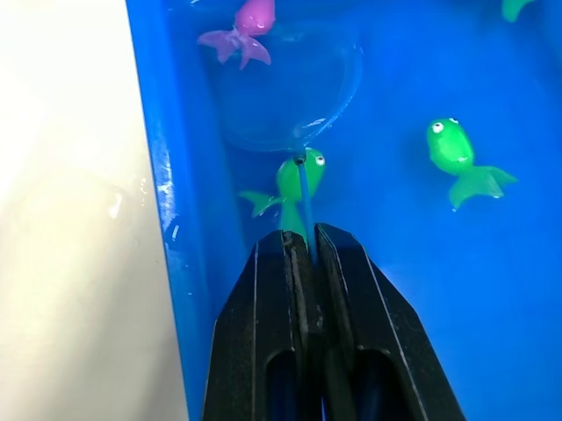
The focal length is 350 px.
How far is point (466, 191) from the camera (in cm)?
14.5
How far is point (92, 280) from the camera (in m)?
0.164
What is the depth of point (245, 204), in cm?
14.3
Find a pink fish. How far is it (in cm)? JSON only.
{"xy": [241, 26], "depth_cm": 15.3}
